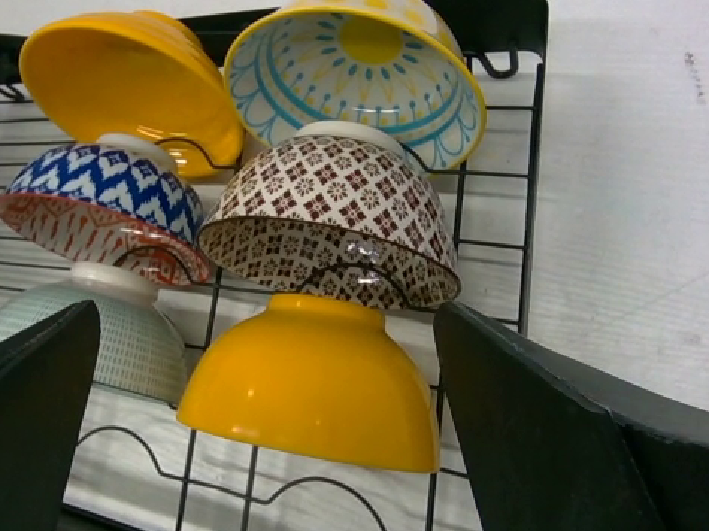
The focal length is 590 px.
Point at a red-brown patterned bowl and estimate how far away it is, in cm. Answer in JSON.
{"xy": [327, 214], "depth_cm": 20.5}
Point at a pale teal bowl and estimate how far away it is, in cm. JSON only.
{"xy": [136, 342], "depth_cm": 26.8}
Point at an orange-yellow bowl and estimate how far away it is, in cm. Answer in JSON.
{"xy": [133, 72], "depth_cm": 32.3}
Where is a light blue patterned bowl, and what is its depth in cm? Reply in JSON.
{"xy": [357, 64], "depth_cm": 30.4}
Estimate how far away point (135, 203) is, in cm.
26.4
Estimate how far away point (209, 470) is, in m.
0.329
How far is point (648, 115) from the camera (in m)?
0.283
